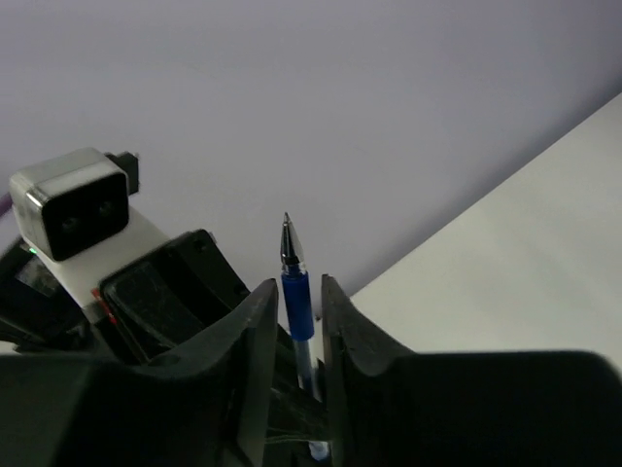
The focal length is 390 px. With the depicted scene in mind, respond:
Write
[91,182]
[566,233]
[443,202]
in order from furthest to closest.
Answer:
[443,202], [566,233], [91,182]

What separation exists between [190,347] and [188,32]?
1.518ft

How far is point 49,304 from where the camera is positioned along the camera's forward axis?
0.24 metres

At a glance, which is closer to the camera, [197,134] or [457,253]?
[197,134]

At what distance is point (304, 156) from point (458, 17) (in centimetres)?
26.0

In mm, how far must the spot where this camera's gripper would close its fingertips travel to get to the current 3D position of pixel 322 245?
487

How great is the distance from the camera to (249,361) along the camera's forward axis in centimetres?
9.4

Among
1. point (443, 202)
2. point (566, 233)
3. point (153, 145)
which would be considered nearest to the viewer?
point (566, 233)

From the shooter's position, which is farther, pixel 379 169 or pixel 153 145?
pixel 379 169

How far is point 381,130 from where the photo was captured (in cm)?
54.0

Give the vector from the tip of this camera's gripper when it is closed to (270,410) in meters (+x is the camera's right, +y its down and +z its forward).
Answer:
(-0.014, 0.059, 0.023)

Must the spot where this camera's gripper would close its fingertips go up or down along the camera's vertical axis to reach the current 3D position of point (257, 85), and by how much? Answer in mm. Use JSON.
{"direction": "up", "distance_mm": 213}

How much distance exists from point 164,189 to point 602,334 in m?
0.55

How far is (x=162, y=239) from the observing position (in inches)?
8.21

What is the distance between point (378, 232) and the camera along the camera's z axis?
63.1 cm

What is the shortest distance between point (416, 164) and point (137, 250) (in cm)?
46.2

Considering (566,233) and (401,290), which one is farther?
(401,290)

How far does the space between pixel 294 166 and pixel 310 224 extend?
10.0 cm

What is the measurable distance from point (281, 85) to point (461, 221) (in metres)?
0.33

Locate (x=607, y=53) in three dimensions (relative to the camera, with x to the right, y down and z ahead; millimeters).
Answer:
(398, -247, 513)

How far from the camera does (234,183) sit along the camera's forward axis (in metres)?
0.56

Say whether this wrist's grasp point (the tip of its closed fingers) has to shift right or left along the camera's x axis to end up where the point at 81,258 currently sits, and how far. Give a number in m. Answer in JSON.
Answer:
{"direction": "left", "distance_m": 0.108}

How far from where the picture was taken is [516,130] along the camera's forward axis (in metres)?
0.56

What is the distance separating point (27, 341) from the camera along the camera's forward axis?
246 mm

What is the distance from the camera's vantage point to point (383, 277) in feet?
2.09

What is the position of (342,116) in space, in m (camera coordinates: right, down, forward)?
(0.040, -0.164, 0.524)

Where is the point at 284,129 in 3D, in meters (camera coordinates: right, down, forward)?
(-0.039, -0.146, 0.526)
